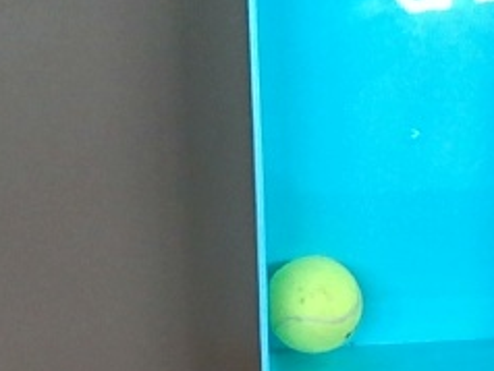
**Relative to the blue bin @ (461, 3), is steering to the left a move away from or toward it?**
away from

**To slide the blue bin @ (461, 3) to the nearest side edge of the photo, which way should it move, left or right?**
right

